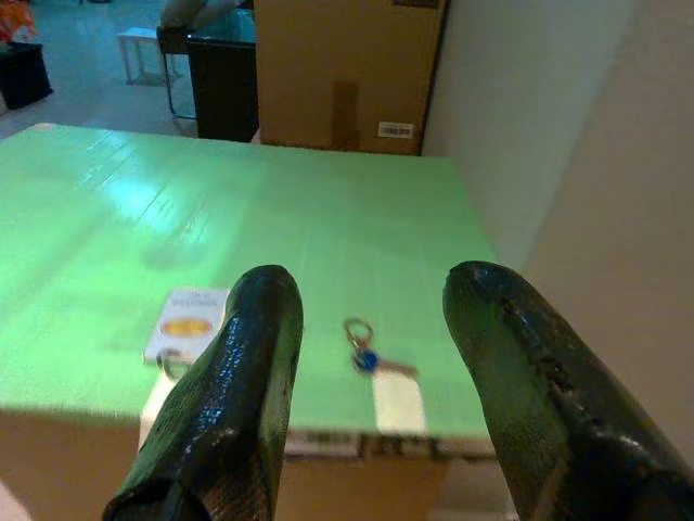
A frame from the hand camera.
Verify: the spot at <163, 304> has smaller depth from the camera than the green tabletop at <218, 217>. Reply YES or NO.
=> YES
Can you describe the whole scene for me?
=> Two dark gripper fingers reach over a bright green surface with a small white packet and a keyring with a blue piece near its front edge. A large cardboard box stands behind it next to a pale wall. Further back there is a floor with some dark furniture and a small white stool or table.
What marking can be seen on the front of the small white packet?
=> A yellow-orange oval shape
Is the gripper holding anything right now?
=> No, nothing between its fingers
The spot at <262, 87> is how far from the camera (centimetres)?
=> 79.2
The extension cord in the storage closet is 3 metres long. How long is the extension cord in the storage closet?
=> The extension cord in the storage closet is 3 metres long.
